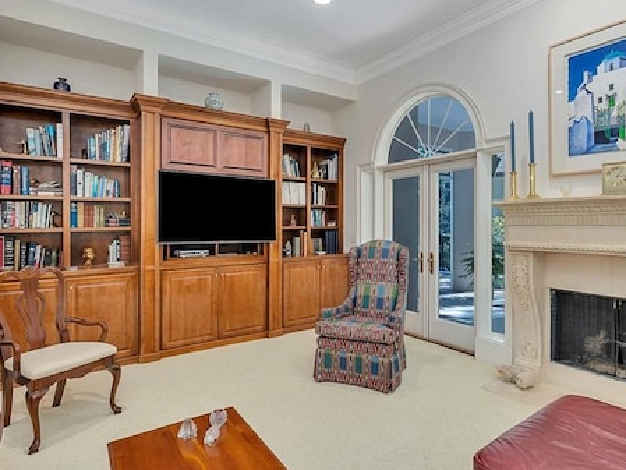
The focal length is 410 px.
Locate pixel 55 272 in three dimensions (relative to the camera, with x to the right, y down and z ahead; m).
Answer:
(-1.83, 0.27, 3.15)

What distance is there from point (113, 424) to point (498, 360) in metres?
3.03

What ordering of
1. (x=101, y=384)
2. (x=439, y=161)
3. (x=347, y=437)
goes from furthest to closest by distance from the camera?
(x=439, y=161) → (x=101, y=384) → (x=347, y=437)

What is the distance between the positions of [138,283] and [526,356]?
351cm

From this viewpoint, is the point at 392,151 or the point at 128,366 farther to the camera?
the point at 392,151

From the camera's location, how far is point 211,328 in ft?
14.3

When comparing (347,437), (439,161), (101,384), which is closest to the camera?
(347,437)

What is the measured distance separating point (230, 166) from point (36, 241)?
1.88 meters

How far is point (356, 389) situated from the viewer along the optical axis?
317 cm

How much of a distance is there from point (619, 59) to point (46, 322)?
4874mm

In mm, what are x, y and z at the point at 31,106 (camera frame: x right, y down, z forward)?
(-2366, -1095, 3737)

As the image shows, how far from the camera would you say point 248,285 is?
4.59 meters

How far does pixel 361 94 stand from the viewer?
5.23m

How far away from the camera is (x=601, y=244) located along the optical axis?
2.68 m

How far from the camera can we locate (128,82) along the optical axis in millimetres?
4473

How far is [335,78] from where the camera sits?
5.12 metres

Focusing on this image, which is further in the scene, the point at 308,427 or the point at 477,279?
the point at 477,279

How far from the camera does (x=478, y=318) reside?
377cm

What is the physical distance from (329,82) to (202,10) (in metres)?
1.69

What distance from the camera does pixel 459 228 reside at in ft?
13.7

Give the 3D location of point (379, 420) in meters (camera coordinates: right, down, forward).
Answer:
(0.45, 1.21, 2.65)

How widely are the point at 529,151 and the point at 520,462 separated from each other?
105 inches

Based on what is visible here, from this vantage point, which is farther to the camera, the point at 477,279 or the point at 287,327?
the point at 287,327
